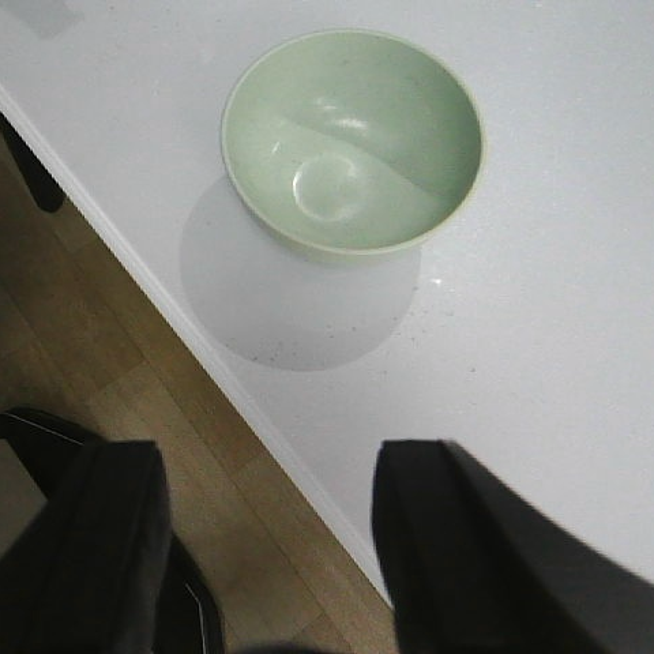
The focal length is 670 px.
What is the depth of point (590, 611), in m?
0.068
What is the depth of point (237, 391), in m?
0.360
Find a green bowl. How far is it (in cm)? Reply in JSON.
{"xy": [350, 132], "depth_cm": 39.1}
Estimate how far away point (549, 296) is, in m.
0.381
